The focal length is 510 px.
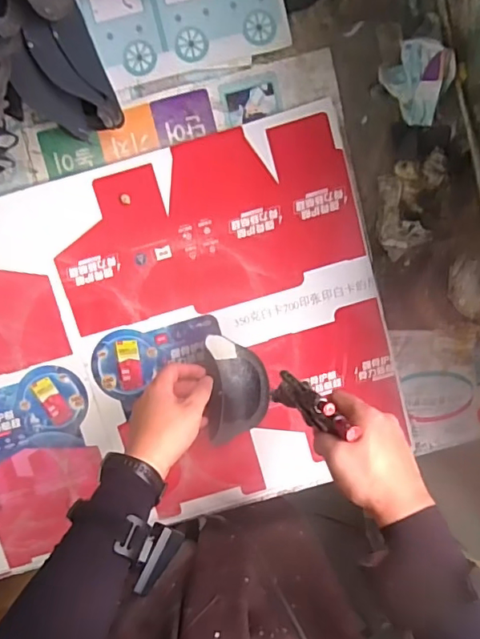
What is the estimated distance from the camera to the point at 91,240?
0.68m

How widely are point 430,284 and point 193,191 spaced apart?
0.32m

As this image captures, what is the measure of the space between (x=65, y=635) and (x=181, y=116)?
610mm

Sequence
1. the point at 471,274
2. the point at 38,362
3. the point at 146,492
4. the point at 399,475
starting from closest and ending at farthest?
the point at 399,475
the point at 146,492
the point at 471,274
the point at 38,362

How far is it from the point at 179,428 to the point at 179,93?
0.44 m

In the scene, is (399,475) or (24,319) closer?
(399,475)

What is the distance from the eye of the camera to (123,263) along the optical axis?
682mm

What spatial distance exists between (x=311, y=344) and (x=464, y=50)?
1.309 ft

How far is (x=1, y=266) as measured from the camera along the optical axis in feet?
2.20

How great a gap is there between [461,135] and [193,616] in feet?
2.16

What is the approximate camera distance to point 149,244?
684 millimetres

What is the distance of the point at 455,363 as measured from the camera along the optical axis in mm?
682

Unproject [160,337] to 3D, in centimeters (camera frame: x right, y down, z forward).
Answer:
(-10.5, 3.0, 67.9)

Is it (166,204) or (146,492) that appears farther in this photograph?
(166,204)

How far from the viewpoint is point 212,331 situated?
26.75 inches

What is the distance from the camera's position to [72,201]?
68.1 cm

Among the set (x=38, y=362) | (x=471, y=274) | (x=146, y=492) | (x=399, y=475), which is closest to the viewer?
(x=399, y=475)

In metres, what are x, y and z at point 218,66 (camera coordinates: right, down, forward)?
(-0.027, -0.303, 0.710)

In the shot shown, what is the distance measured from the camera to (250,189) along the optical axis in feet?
2.28

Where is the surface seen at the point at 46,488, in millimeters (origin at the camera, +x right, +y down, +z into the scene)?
(-265, 233, 659)

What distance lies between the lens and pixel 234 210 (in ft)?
2.27

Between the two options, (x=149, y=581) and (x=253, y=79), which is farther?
(x=253, y=79)

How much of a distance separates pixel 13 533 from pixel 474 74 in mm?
838
